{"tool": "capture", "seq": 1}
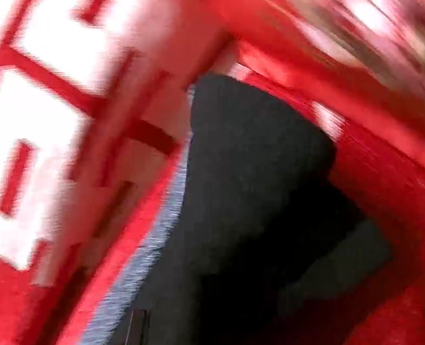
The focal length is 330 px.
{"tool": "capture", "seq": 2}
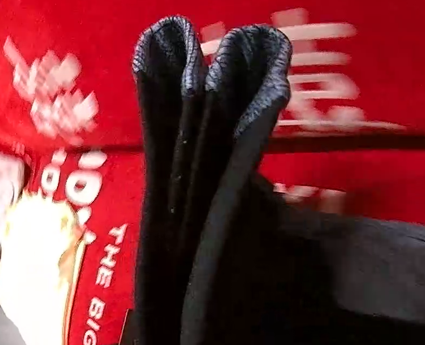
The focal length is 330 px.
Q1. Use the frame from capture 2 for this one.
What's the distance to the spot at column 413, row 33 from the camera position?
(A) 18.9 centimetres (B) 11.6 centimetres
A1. (A)

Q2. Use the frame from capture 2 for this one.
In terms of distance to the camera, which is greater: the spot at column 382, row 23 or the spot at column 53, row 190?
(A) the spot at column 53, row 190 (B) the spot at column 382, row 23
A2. (A)

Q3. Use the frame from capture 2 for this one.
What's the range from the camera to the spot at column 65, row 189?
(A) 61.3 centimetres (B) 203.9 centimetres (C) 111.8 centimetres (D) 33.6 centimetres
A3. (A)

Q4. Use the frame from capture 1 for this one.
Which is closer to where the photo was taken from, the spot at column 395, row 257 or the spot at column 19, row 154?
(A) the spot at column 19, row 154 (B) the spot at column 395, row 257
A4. (B)

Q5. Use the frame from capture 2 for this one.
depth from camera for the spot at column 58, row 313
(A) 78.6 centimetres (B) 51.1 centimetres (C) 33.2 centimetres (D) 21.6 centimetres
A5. (B)

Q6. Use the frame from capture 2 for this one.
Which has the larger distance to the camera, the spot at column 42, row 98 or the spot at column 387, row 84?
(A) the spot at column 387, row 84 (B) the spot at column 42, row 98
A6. (B)

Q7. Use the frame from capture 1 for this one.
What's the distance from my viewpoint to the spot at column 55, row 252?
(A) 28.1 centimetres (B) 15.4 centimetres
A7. (A)

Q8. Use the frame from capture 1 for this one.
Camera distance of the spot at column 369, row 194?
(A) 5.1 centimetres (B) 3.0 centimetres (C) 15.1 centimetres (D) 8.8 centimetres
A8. (C)

